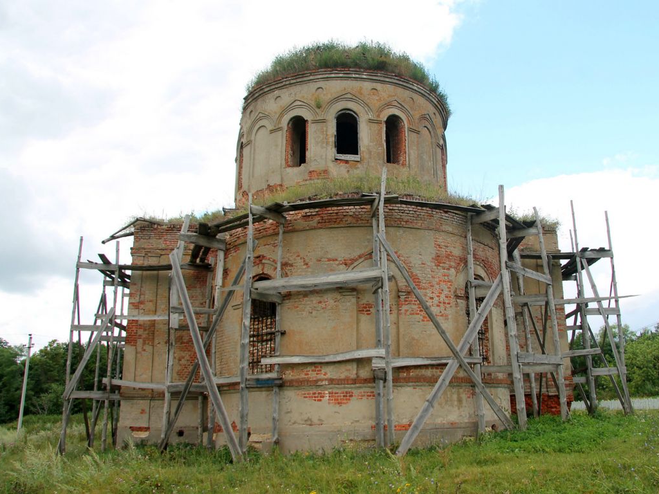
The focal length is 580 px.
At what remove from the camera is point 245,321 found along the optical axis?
11422 mm

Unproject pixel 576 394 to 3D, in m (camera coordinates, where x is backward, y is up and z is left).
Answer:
(-34.80, -8.85, -14.82)

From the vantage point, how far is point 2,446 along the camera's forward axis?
18.2 metres

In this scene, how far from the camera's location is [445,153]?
16.6m

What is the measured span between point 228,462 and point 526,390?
813 cm

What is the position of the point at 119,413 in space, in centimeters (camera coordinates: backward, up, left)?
(-1530, -435, 547)

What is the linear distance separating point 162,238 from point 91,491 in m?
8.33

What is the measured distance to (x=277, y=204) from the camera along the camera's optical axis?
1205 centimetres

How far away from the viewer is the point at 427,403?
1057 centimetres

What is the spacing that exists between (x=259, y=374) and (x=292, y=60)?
8.21m

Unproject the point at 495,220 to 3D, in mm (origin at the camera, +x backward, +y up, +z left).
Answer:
(-13666, 628, -3907)

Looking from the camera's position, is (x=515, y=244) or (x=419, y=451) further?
(x=515, y=244)

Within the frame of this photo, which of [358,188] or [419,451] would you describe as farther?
[358,188]

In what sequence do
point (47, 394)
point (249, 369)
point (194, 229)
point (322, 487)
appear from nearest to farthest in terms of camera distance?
1. point (322, 487)
2. point (249, 369)
3. point (194, 229)
4. point (47, 394)

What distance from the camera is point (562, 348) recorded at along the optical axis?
16380mm

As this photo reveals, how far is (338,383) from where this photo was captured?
1130 centimetres

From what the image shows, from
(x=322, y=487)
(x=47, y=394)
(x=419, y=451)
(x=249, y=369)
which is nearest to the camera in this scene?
(x=322, y=487)

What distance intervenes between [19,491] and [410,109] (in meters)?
11.9

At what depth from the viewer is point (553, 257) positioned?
16134 mm

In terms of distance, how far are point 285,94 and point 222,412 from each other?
26.9 feet

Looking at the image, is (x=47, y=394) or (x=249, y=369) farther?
(x=47, y=394)

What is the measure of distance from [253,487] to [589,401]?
10146 millimetres

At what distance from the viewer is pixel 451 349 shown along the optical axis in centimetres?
1090
